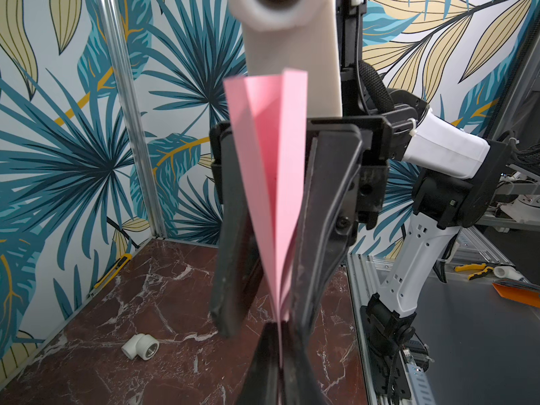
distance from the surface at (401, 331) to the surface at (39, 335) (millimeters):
809
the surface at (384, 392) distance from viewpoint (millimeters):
452
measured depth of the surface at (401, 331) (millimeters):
444
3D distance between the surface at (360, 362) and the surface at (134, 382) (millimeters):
486
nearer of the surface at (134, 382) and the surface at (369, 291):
surface at (134, 382)
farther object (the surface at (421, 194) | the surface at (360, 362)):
surface at (360, 362)
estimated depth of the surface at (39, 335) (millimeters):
549
